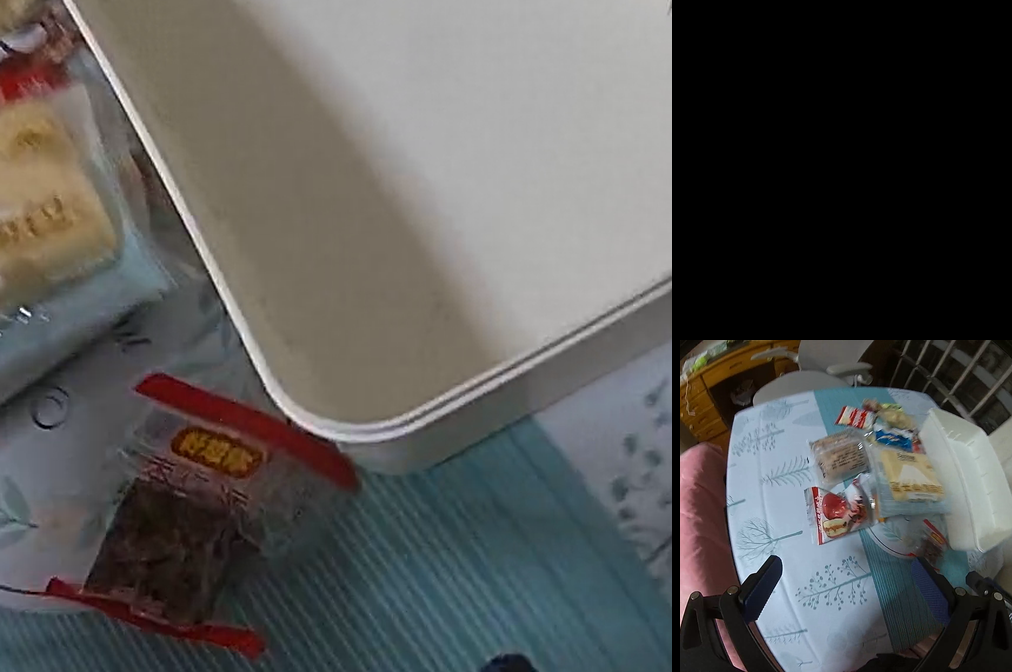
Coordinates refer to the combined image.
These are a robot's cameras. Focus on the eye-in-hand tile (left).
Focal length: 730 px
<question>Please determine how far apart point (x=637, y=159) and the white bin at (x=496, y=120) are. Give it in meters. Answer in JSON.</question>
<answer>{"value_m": 0.059}</answer>
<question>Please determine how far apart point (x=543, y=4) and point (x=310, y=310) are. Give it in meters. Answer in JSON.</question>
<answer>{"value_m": 0.190}</answer>
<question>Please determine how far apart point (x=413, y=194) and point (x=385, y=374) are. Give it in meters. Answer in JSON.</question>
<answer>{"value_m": 0.073}</answer>
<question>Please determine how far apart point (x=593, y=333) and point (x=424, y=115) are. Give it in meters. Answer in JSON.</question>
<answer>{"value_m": 0.155}</answer>
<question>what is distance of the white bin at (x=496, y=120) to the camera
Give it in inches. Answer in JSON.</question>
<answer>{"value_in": 11.1}</answer>
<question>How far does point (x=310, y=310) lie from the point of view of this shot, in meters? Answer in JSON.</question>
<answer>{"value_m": 0.256}</answer>
